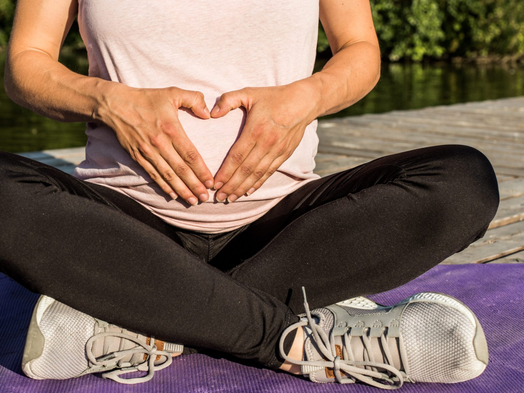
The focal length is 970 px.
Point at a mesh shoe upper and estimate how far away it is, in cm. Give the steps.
Location: (392, 341)
Opposite edges: (281, 343), (484, 341)
Size in pixels = √((484 - 281)² + (343 - 341)²) = 203 px
Physical size ≈ 22.5 cm
Depth = focal length · physical size / size in pixels = 970 · 22.5 / 203 = 107.5 cm
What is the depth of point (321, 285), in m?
1.13
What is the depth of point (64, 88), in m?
1.15
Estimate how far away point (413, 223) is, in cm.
109.8
